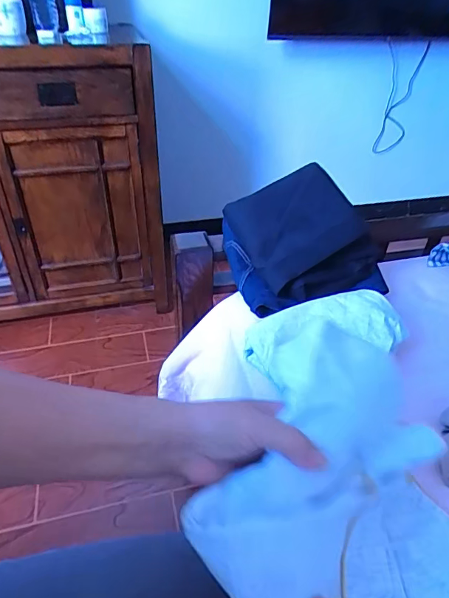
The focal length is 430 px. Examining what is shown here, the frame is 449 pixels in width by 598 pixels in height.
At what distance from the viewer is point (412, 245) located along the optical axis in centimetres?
89.7

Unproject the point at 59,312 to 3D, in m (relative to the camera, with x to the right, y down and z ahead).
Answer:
(-0.571, 0.047, 1.485)

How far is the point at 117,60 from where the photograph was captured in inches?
43.37

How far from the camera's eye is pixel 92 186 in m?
1.304

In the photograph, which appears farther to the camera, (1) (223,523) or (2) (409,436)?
(2) (409,436)

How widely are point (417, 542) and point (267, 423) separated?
21.4 centimetres

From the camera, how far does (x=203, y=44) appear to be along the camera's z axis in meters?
1.408

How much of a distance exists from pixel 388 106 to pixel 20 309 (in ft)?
5.155

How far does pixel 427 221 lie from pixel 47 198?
1038mm

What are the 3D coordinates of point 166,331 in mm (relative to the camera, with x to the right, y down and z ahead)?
(-203, 112, 1501)

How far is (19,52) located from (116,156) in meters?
0.344

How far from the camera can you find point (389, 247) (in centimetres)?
88.6

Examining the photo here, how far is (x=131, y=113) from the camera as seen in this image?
1.181 metres

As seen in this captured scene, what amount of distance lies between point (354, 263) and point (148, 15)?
1298 mm

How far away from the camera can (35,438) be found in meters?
0.310

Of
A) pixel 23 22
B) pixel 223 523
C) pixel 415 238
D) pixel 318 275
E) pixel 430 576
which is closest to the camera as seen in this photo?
pixel 223 523

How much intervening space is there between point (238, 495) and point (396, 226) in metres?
0.751

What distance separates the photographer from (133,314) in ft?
5.237

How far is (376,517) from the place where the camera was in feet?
1.278

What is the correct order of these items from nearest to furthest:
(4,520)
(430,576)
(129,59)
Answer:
(430,576) → (4,520) → (129,59)

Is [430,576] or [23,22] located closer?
[430,576]

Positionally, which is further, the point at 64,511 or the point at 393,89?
the point at 393,89

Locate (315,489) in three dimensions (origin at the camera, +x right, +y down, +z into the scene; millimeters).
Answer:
(67, 140, 316)
